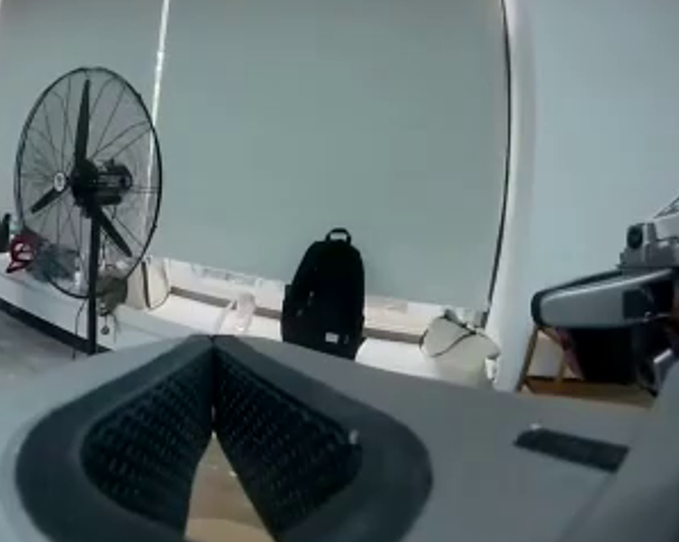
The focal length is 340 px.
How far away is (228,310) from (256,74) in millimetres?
1174

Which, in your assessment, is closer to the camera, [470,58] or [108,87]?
[108,87]

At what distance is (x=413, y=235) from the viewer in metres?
1.616

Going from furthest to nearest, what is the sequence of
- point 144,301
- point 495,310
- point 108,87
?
point 495,310 → point 144,301 → point 108,87

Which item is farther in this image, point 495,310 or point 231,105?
point 495,310

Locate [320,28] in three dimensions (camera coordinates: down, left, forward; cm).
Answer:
(-112.2, 1.7, 139.3)

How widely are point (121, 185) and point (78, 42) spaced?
1.435m

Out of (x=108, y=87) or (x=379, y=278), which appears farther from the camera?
(x=379, y=278)

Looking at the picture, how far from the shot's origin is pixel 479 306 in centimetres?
169.9

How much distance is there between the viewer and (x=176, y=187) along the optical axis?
5.193 ft

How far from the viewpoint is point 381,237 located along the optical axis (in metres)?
1.617

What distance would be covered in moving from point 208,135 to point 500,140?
4.519 feet

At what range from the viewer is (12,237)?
64.14 inches

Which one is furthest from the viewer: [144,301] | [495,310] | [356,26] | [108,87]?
[495,310]

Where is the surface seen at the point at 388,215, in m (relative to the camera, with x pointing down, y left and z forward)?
(-0.240, -0.222, 1.595)

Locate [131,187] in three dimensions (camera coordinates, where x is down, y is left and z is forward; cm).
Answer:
(-26.2, 70.6, 101.3)

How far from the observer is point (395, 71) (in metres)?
1.448

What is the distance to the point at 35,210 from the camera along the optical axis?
942 millimetres

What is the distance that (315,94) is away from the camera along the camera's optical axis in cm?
147.0

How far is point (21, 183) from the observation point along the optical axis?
913mm

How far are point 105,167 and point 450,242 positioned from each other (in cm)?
144.7

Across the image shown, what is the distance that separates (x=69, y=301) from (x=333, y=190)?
1566mm

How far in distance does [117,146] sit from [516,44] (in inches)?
68.21
